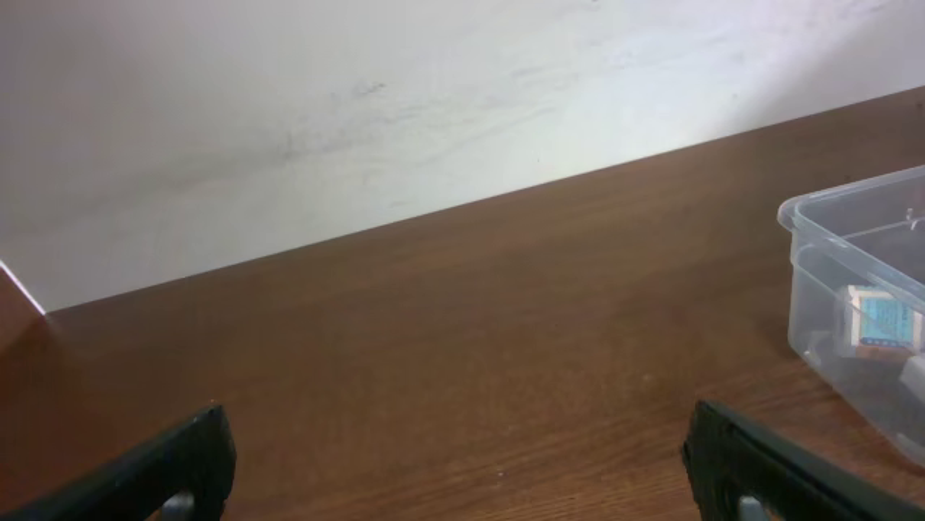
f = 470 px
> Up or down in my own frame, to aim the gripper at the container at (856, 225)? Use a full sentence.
You'd move down.
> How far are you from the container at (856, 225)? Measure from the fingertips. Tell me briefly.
Distance from the fingertips to the container at (856, 225): 30.3 centimeters.
